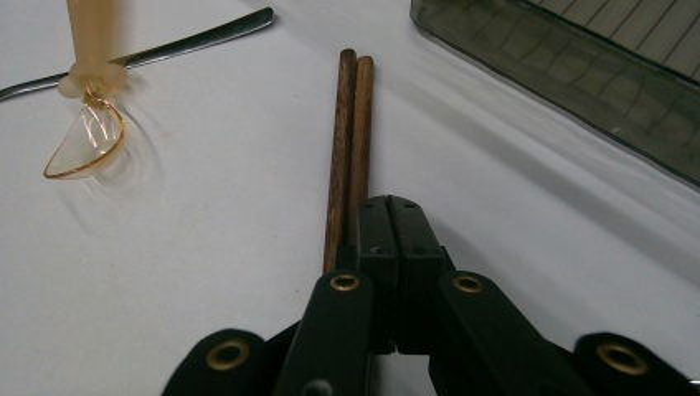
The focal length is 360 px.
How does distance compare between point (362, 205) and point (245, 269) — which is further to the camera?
point (245, 269)

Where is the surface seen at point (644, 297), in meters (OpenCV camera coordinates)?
(0.086, 0.029, 0.103)

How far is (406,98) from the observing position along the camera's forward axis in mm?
140

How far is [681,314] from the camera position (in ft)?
0.331

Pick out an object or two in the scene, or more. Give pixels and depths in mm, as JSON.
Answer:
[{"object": "sticks", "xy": [347, 157], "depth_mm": 129}]

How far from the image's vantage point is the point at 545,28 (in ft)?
0.363

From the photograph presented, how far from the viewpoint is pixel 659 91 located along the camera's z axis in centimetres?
10.2

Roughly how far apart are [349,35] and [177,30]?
0.268ft

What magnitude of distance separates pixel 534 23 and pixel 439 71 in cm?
3.8

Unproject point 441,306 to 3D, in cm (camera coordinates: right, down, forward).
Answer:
(1.7, 2.0, 6.6)

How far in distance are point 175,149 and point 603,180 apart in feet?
0.510

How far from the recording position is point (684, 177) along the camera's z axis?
0.115 metres

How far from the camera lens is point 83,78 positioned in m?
0.145

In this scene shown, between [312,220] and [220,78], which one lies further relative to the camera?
[220,78]

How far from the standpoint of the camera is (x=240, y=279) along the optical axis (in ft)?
0.385

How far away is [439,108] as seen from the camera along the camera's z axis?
5.39 inches

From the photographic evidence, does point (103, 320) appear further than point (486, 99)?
No

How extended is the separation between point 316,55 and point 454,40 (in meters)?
0.057
